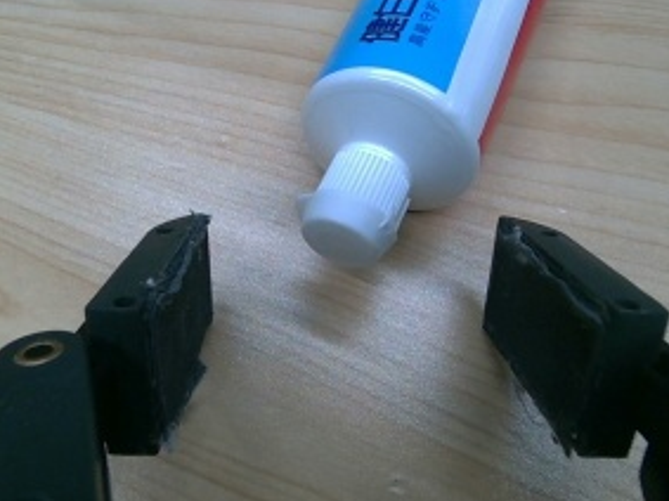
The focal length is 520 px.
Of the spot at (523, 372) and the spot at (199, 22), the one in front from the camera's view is the spot at (523, 372).
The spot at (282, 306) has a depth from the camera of 4.3 in.
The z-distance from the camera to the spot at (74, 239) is 4.5 in.
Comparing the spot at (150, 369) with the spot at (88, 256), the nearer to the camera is the spot at (150, 369).
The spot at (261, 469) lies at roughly 3.8 in from the camera.
